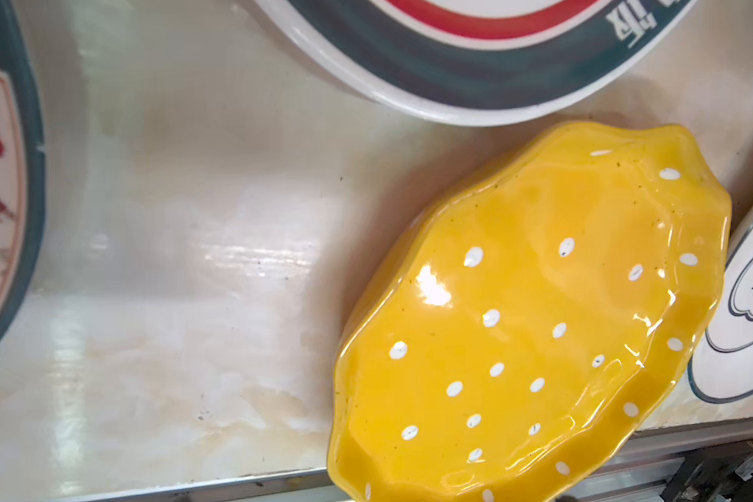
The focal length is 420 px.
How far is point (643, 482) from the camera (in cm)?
34.0
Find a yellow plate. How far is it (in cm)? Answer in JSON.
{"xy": [532, 311], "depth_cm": 18.6}
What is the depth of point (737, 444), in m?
0.371
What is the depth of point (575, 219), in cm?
16.9
